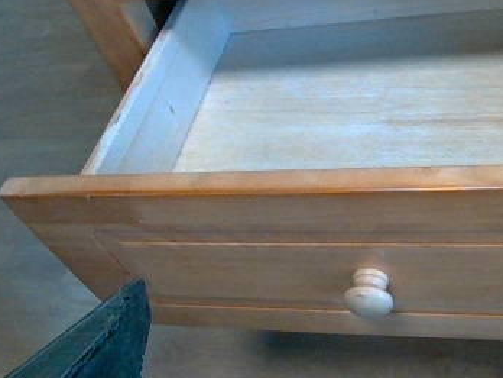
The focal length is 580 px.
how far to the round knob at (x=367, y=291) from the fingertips 19.3 centimeters.
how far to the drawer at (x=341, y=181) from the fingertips 15.3 centimeters.
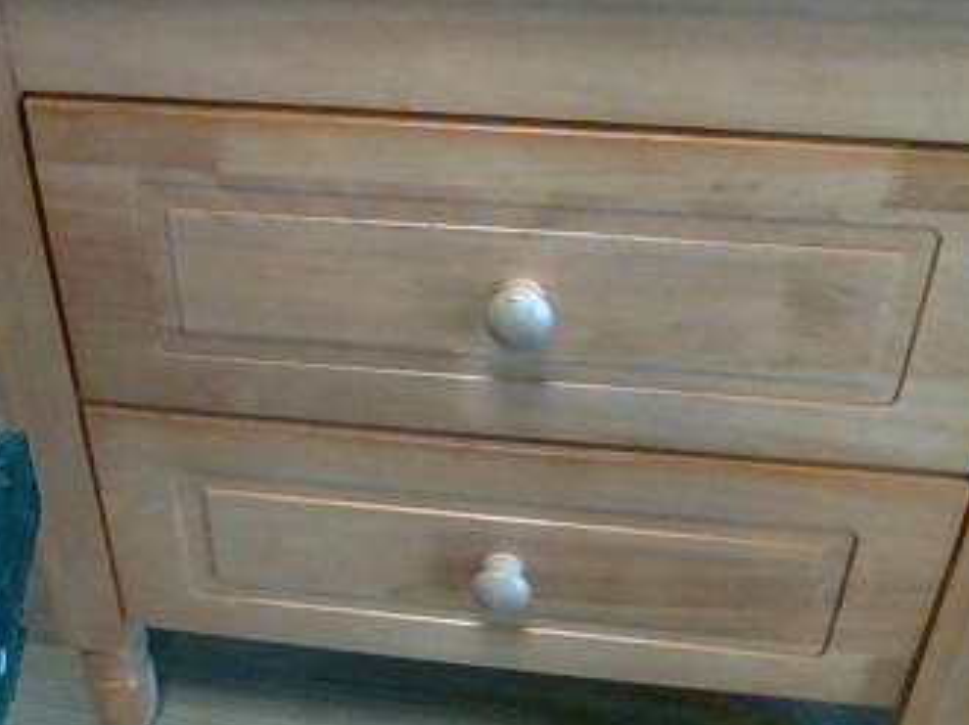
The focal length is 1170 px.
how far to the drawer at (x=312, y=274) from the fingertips 35.5 centimeters.
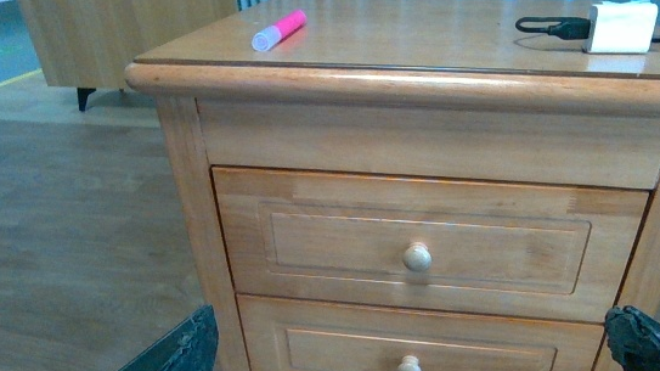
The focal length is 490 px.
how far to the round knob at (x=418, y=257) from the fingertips 33.0 centimeters.
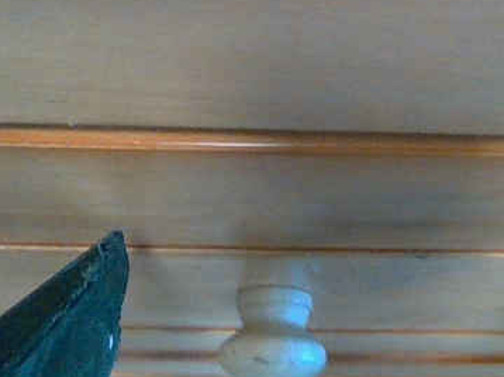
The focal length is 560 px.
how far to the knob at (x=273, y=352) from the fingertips 3.7 centimeters.
